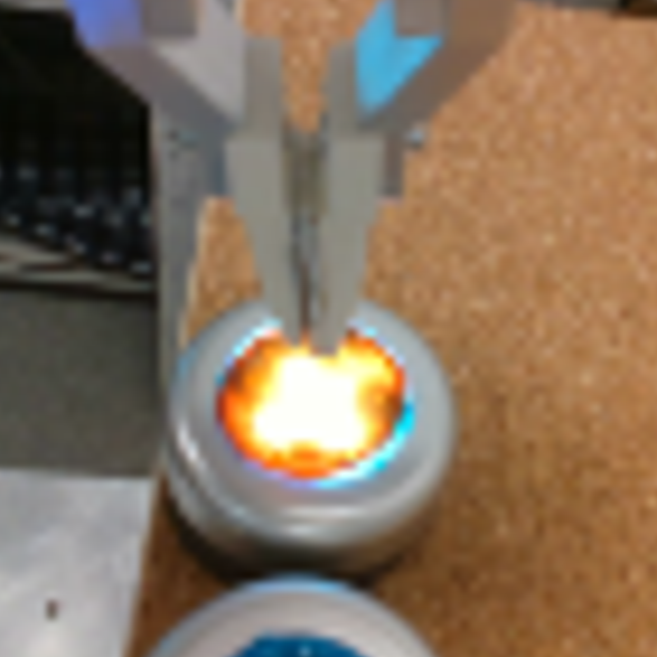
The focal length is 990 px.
the spot at pixel <98, 567> vs the spot at pixel <624, 220> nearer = spot at pixel <624, 220>
the spot at pixel <286, 351> range from camera (metres) = 0.224
nearer item, the spot at pixel <417, 567> vs the spot at pixel <567, 79> = spot at pixel <417, 567>
